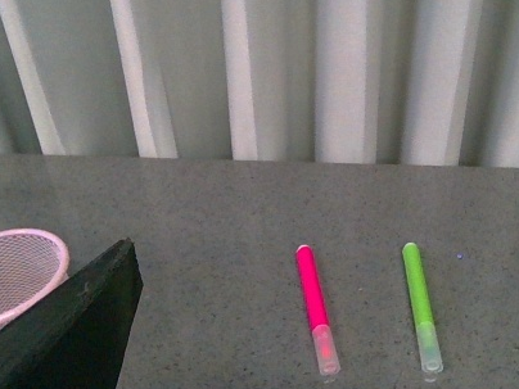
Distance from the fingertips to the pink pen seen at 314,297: 0.352 m.
